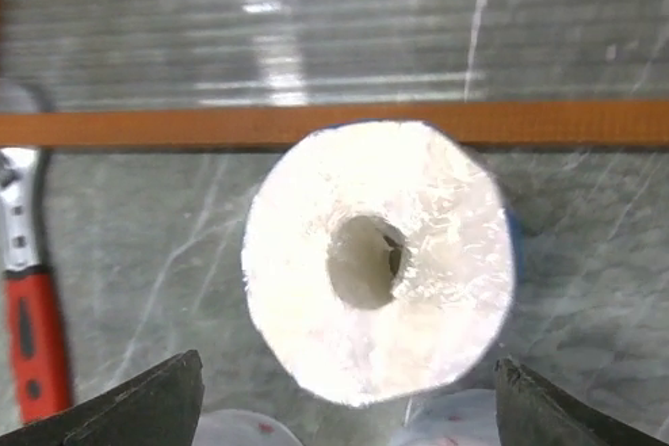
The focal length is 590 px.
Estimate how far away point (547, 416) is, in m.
0.104
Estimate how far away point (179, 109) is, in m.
0.337
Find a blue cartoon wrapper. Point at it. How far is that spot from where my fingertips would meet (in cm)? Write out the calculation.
Where the fingertips would meet: pixel (344, 368), depth ≈ 14.9 cm
Blue cartoon wrapper: pixel (378, 259), depth ≈ 22.8 cm
Ahead = object depth − fingertip depth = 22.8 − 14.9 = 7.9 cm
Right of the fingertips ≈ 1.0 cm
Down from the fingertips ≈ -3.2 cm
Distance = √(ahead² + right² + down²) = √(7.9² + 1.0² + (-3.2)²) = 8.6 cm
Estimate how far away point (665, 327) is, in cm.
29.2
